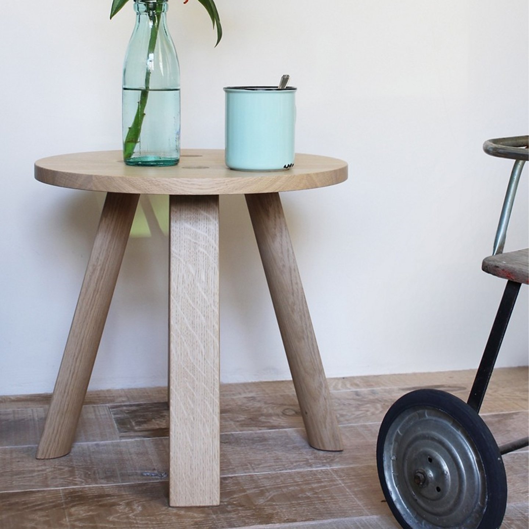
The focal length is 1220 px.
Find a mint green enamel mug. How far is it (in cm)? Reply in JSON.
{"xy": [260, 127], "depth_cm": 144.7}
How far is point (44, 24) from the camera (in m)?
1.764
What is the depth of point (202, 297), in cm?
145.0
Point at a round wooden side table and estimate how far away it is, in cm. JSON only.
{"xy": [191, 300], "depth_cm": 144.8}
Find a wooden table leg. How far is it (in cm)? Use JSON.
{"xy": [194, 352], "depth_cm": 145.9}
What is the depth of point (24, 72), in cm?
177.2
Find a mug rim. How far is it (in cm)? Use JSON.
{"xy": [259, 89], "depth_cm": 144.2}
